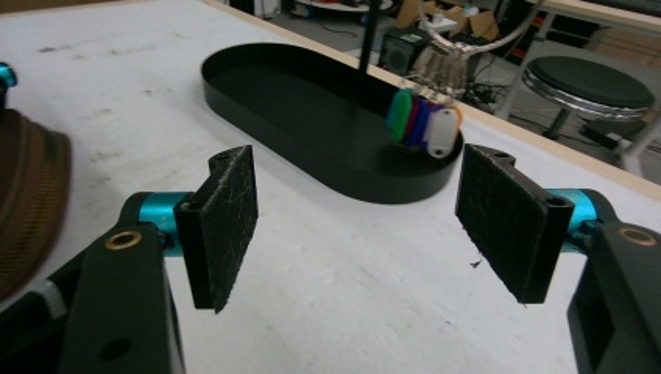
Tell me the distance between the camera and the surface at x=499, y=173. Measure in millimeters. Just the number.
88

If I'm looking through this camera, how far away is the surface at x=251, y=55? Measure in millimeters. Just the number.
428

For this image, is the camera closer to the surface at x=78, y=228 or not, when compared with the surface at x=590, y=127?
yes

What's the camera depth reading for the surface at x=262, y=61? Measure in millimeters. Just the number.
438

